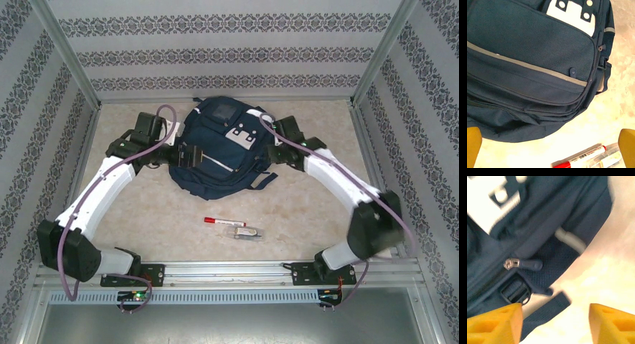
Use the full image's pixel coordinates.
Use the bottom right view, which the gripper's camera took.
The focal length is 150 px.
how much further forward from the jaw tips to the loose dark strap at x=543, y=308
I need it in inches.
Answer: 3.8
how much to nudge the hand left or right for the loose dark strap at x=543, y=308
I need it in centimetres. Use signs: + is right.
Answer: -1.7
